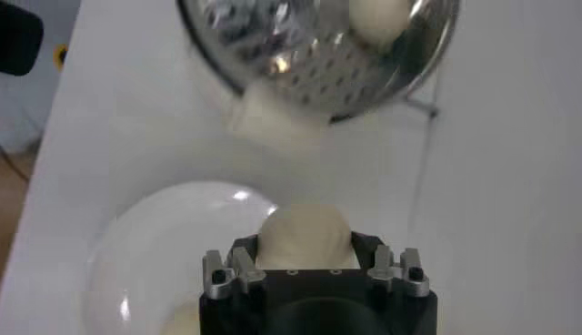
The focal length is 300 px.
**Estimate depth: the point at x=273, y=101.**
Approximately 273 millimeters.

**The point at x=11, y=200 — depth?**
Approximately 955 millimeters.

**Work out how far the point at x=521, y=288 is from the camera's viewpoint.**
Approximately 370 millimeters.

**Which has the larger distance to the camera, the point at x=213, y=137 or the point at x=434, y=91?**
The point at x=434, y=91.

